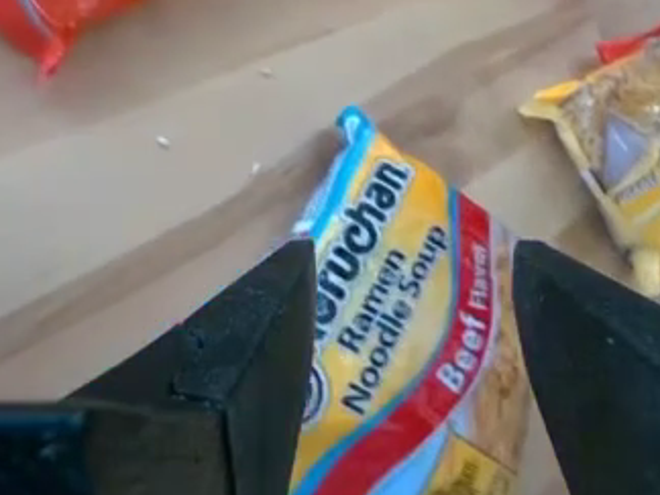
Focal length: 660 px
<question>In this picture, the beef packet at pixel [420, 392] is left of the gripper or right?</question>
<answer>right</answer>
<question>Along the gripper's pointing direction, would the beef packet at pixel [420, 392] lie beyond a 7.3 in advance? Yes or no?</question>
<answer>no</answer>
